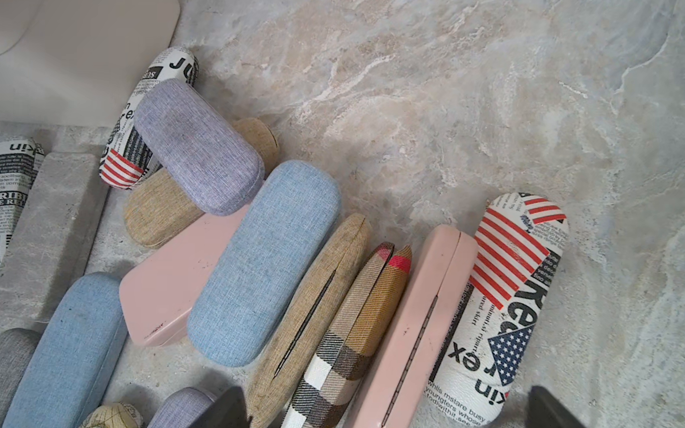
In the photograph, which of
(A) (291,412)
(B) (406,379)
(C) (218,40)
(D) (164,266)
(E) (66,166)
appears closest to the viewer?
(B) (406,379)

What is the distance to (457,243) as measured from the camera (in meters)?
0.211

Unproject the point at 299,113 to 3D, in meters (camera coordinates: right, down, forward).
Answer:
(-0.043, -0.098, 0.361)

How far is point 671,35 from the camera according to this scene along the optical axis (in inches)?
10.33

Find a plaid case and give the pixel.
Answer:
(346, 347)

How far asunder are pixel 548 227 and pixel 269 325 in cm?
21.2

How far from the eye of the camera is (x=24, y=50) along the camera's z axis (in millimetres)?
320

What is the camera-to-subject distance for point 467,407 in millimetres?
211

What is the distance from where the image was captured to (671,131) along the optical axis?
24.3 centimetres

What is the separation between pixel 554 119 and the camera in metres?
0.275

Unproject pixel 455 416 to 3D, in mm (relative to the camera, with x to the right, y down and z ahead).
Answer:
(75, 123, 214)

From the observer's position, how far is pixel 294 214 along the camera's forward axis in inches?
9.85

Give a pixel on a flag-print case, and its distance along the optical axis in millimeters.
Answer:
(507, 296), 219 millimeters

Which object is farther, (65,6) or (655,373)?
(65,6)

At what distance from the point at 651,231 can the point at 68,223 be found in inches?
20.85

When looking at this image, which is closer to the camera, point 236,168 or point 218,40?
point 236,168

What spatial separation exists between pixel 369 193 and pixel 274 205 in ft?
0.307

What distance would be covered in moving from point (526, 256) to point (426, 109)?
0.530 ft

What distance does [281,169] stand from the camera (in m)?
0.264
